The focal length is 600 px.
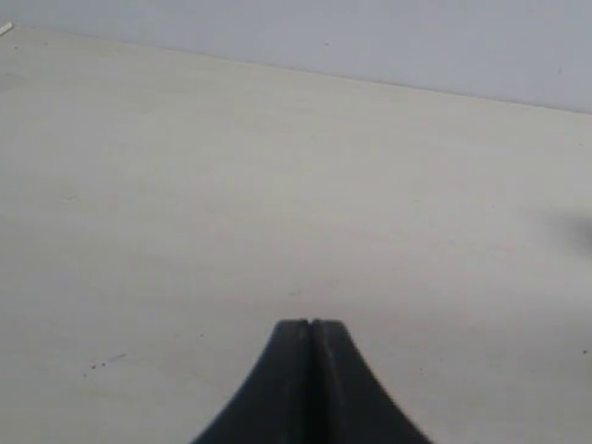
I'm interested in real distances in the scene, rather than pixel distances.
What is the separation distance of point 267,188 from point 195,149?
0.079 m

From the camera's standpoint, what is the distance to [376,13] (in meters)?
0.612

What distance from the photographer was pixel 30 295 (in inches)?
14.16

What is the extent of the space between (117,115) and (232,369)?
11.81 inches

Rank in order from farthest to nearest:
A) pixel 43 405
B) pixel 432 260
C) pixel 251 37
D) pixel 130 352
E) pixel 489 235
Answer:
pixel 251 37 → pixel 489 235 → pixel 432 260 → pixel 130 352 → pixel 43 405

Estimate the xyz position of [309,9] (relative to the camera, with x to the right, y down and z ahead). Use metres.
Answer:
(0.015, -0.222, 0.617)

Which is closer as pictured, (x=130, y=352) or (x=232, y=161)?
(x=130, y=352)

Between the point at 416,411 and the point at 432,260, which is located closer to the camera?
the point at 416,411

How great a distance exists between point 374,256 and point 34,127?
0.306 m

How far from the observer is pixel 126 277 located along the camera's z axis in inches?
14.95

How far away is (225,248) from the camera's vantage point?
0.411 meters

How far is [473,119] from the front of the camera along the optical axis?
612 mm

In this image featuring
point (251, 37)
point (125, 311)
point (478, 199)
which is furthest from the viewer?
point (251, 37)

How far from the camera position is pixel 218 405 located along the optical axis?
1.027 feet

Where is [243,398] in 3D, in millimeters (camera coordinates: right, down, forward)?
(-8, 25, 87)

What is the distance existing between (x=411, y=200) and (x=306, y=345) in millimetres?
391

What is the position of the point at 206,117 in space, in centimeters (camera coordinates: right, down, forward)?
(-8.3, -9.8, 55.6)

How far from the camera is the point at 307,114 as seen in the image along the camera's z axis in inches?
22.92

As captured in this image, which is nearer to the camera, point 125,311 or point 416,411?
point 416,411

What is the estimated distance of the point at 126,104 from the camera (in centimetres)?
55.8

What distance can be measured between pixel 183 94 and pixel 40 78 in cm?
13.5

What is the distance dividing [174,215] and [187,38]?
0.979ft

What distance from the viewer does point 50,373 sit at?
0.319 m
